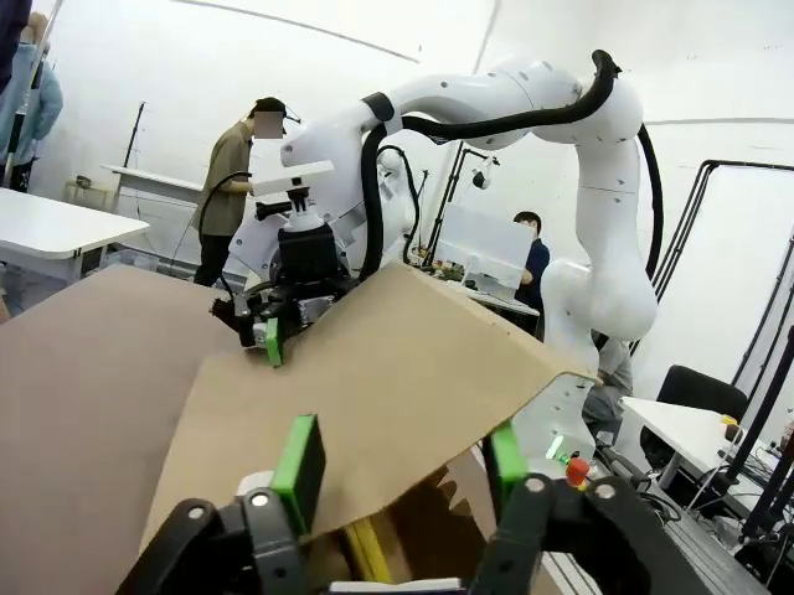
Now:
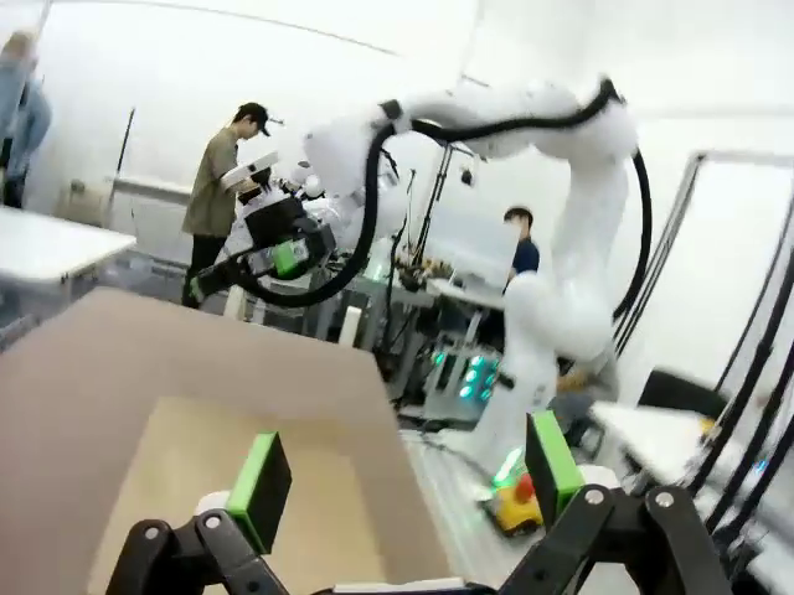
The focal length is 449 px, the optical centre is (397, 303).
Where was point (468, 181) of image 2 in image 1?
[480, 183]
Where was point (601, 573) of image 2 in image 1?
hidden
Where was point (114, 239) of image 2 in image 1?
[123, 223]
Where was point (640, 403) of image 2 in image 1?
[659, 401]
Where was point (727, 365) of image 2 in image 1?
[740, 366]
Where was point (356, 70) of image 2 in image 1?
[368, 70]
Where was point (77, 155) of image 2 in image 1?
[84, 149]
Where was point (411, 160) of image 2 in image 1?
[423, 161]
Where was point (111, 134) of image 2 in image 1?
[119, 127]
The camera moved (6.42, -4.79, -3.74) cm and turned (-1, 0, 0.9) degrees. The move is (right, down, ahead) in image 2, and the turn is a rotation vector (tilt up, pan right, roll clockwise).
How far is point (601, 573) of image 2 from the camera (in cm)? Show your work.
Same point in image 1: hidden, so can't triangulate
Depth by eye: about 61.7 cm
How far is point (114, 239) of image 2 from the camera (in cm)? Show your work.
Same point in image 1: (123, 223)
Lens distortion: too large to triangulate
Depth by eye: about 112.2 cm
